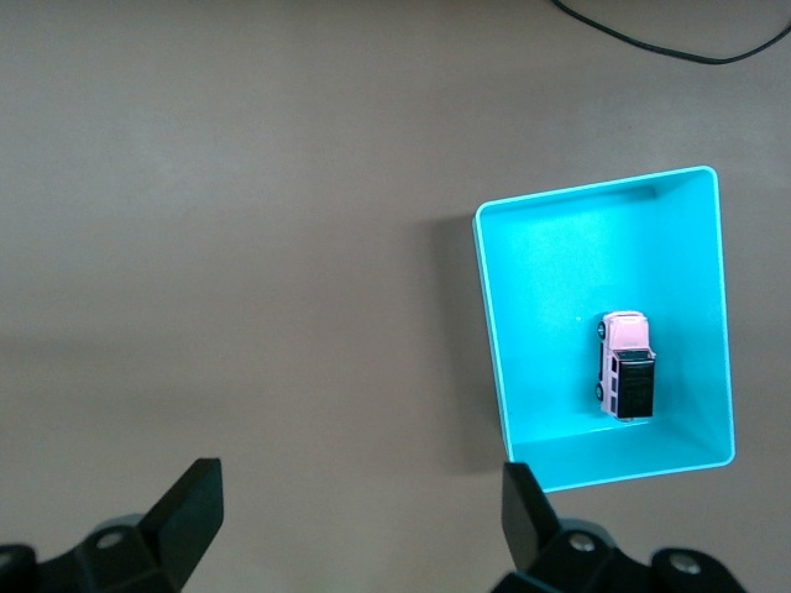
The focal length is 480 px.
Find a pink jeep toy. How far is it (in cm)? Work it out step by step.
Pixel: (624, 388)
Endpoints: (624, 420), (626, 311)
Size in the image = √((626 − 624)² + (420 − 311)²) = 109 px
True size ≈ 12.1 cm
Distance from the camera = focal length × true size / size in the image = 480 × 12.1 / 109 = 53.3 cm
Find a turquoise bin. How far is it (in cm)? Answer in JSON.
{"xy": [566, 256], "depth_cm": 56.3}
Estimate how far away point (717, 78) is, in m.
0.534
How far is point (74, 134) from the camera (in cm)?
53.6
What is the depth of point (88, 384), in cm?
57.9
